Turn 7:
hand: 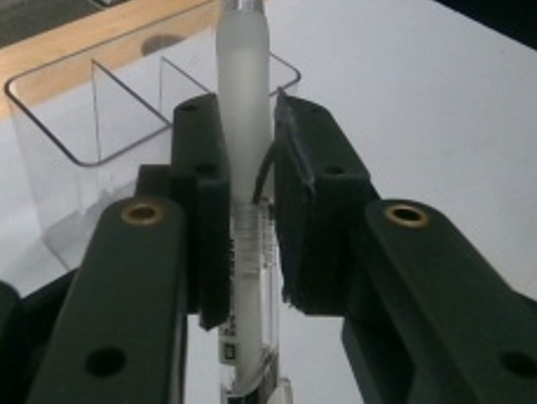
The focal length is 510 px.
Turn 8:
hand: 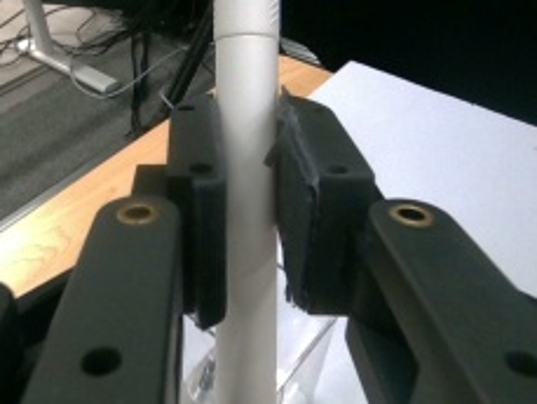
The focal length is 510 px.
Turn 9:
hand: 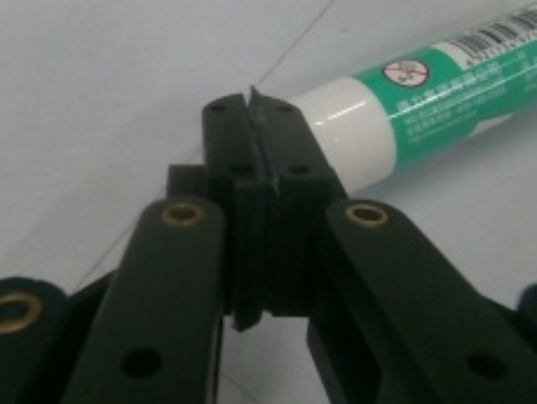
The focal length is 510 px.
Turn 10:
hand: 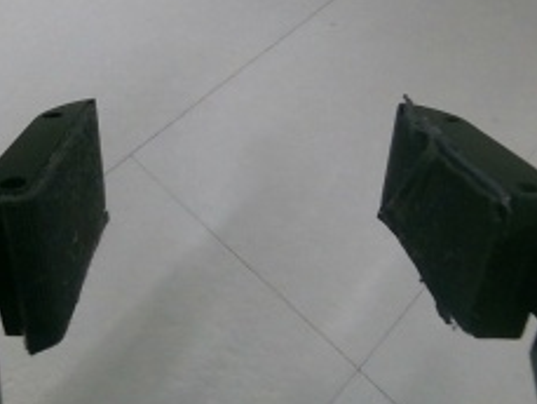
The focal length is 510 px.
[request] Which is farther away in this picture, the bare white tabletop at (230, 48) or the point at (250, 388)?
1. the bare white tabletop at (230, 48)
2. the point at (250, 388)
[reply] 1. the bare white tabletop at (230, 48)
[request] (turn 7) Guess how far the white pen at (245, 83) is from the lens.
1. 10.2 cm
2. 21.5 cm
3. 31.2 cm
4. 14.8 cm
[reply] 1. 10.2 cm
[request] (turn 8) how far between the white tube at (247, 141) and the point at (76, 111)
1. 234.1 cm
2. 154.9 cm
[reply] 2. 154.9 cm
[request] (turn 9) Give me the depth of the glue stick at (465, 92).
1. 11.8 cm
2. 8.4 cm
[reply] 1. 11.8 cm
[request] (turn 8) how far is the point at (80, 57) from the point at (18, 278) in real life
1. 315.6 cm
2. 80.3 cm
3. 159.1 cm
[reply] 3. 159.1 cm
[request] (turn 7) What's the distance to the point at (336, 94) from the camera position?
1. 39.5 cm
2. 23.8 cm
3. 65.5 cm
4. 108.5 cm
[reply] 1. 39.5 cm
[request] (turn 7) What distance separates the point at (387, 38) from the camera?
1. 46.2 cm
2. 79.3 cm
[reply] 1. 46.2 cm
